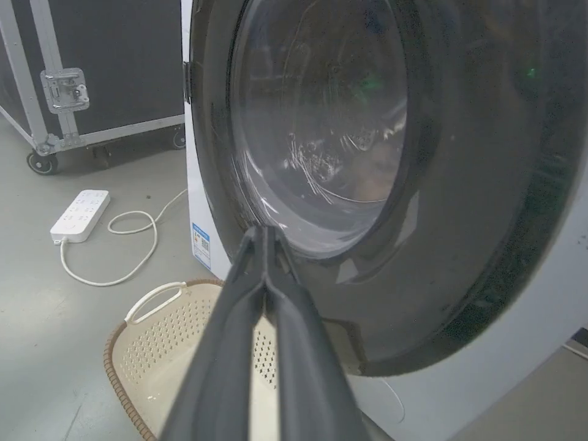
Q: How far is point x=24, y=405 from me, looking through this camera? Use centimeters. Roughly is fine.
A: 44
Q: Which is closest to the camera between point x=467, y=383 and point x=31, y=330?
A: point x=467, y=383
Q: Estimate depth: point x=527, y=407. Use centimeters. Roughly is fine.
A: 62
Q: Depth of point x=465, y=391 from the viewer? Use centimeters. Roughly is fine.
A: 37
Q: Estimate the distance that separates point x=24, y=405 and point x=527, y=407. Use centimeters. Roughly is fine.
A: 94
